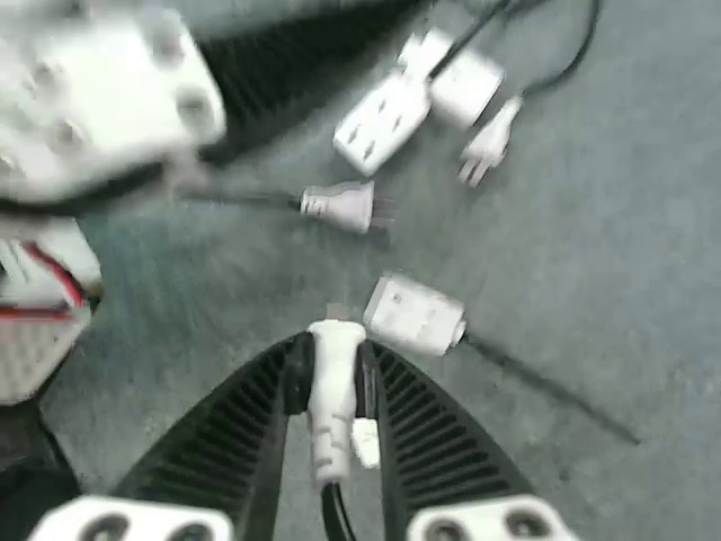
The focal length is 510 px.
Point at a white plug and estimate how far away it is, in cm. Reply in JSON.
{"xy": [384, 121], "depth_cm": 28.9}
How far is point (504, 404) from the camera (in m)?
0.314
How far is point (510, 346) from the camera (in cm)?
31.7
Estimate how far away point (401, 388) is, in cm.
11.5
